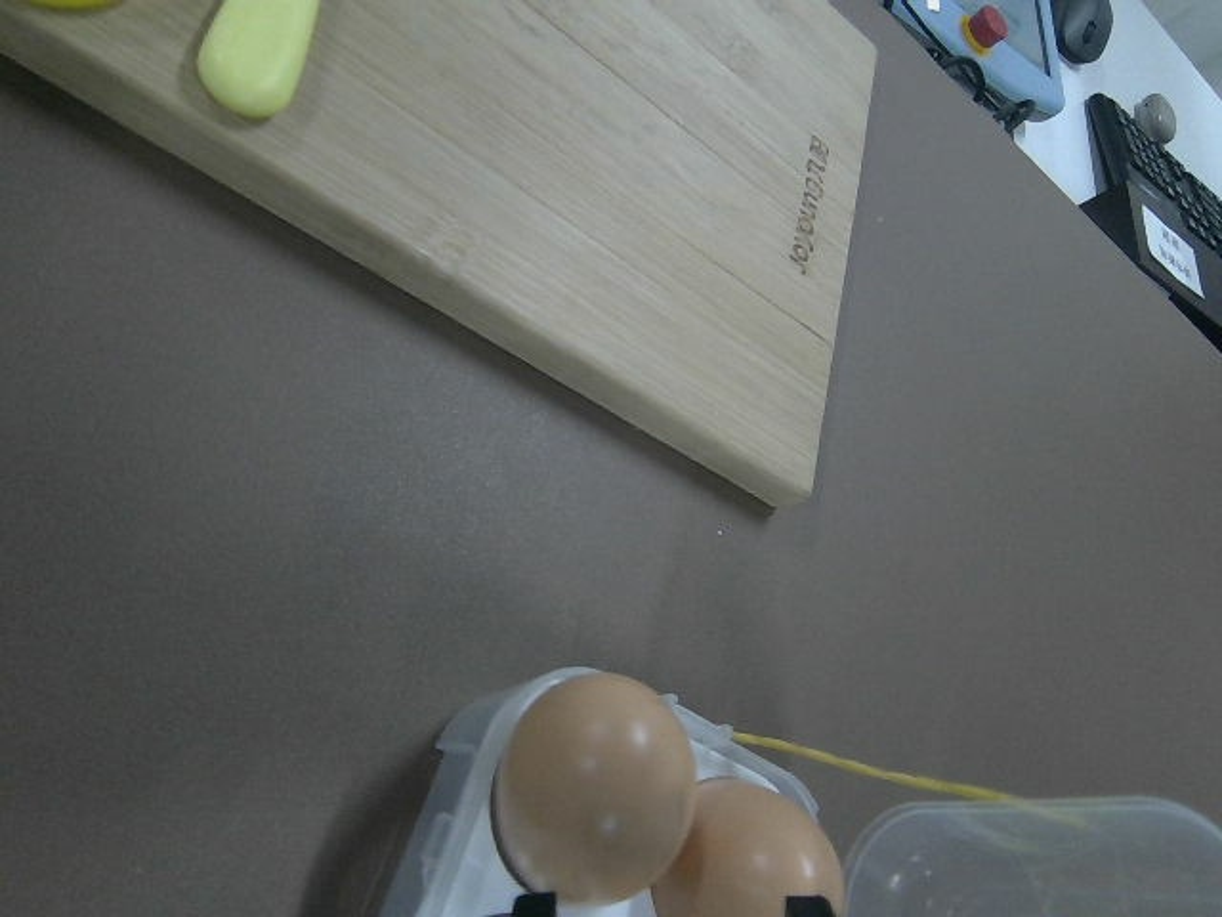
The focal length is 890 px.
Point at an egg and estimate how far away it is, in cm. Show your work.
Pixel: (596, 772)
Endpoints: (493, 788), (695, 788)
Size in pixels = 695 - 493 = 202 px
True size ≈ 4.2 cm
Depth = focal length × true size / size in pixels = 890 × 4.2 / 202 = 18.5 cm
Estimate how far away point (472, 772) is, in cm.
18.8
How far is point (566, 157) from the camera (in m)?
0.276
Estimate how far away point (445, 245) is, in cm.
24.2
